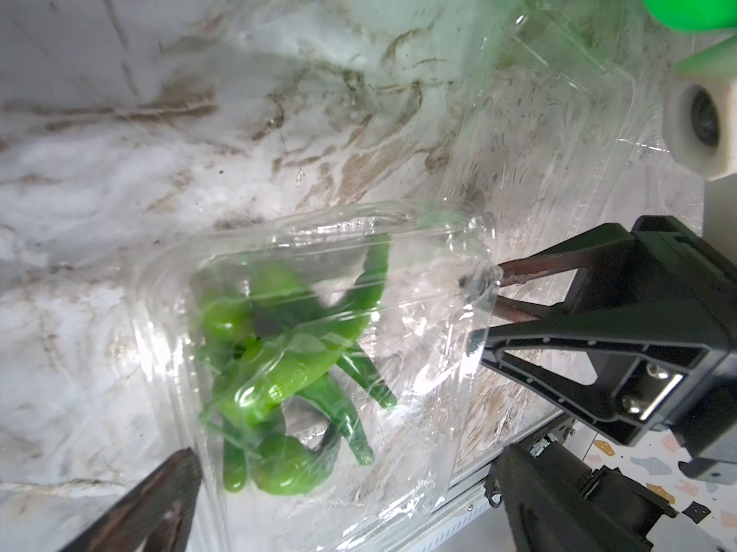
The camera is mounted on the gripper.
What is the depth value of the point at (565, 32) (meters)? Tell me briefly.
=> 0.197 meters from the camera.
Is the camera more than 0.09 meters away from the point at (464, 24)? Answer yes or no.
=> yes
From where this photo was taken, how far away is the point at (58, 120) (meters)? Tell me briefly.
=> About 0.092 meters from the camera.
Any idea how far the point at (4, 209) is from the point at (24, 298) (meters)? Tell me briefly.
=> They're about 0.029 meters apart.
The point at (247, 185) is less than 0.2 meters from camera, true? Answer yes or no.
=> yes
